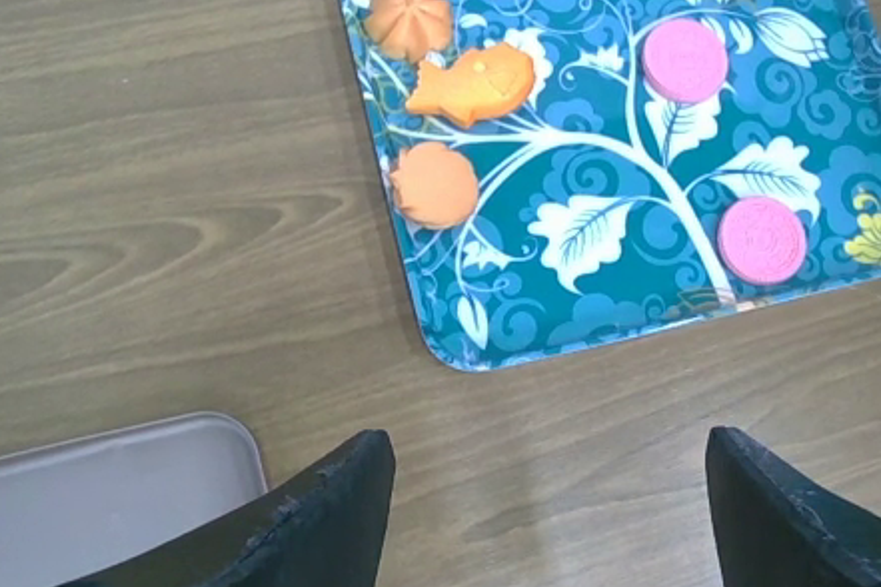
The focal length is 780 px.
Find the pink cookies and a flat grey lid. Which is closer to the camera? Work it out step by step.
Pink cookies: at (684, 62), depth: about 39.0 cm
Flat grey lid: at (70, 510), depth: about 31.0 cm
Depths: 31.0 < 39.0
Closer to the camera: flat grey lid
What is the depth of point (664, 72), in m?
0.387
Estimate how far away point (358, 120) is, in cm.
36.4
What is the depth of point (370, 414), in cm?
33.8
